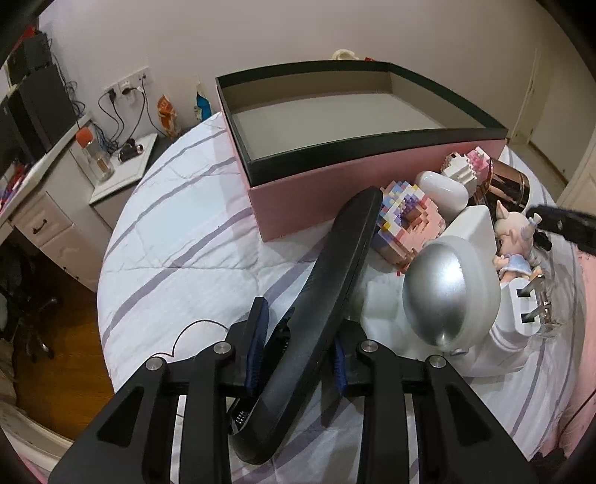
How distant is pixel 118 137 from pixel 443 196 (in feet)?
4.20

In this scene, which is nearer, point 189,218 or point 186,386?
point 186,386

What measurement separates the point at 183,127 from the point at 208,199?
3.429ft

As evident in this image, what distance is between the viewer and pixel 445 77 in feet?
3.29

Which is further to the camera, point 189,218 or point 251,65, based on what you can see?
point 251,65

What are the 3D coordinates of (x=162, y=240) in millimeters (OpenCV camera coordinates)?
(-96, -3, 150)

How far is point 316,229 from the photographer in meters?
0.15

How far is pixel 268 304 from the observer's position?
0.398 ft

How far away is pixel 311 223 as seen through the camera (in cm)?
14.9

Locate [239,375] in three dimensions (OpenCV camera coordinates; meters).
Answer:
(-0.018, 0.043, 0.066)

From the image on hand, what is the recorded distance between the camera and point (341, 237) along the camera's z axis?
0.11 m

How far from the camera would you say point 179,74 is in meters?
0.72

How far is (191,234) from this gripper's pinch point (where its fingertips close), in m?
0.09

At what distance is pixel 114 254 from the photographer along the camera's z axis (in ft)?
0.48

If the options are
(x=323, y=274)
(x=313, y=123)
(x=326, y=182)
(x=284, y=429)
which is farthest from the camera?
(x=313, y=123)

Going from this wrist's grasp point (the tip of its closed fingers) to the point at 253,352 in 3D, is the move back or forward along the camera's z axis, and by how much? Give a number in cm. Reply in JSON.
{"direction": "back", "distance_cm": 5.2}

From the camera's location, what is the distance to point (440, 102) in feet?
0.72

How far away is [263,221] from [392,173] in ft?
0.29

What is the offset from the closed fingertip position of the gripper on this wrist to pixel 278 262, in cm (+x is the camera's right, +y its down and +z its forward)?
(-0.8, -2.4, 0.7)

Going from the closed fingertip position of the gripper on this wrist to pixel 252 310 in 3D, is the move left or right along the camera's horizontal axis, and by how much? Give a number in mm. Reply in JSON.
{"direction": "left", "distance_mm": 19}

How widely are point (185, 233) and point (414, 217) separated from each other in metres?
0.15

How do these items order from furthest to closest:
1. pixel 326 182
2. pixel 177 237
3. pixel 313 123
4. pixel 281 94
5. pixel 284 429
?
pixel 281 94, pixel 313 123, pixel 177 237, pixel 326 182, pixel 284 429

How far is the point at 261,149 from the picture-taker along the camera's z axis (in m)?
0.20

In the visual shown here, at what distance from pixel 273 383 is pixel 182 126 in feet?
3.90

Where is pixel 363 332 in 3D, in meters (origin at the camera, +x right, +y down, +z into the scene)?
(0.030, 0.037, 0.088)

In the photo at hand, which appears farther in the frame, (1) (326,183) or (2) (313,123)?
(2) (313,123)

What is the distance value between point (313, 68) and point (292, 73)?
3.1cm
